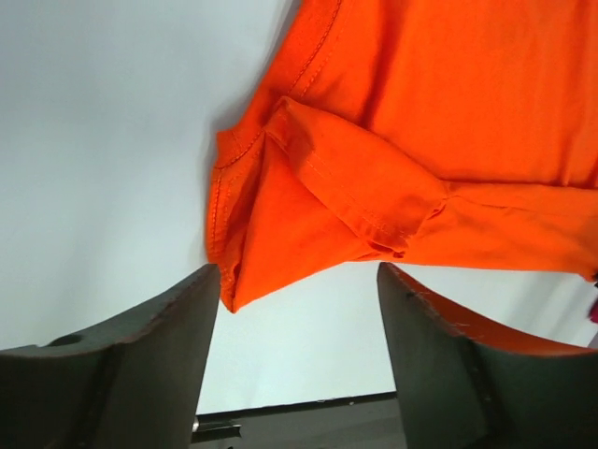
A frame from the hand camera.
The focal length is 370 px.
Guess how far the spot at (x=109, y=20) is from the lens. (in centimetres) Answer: 16.7 centimetres
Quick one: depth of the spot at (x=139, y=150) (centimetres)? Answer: 19.6 centimetres
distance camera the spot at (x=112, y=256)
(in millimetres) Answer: 213 millimetres
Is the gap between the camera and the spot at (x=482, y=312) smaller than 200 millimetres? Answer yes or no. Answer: no
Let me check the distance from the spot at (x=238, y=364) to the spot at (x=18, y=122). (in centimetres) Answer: 22.2 centimetres
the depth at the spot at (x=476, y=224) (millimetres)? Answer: 360 millimetres
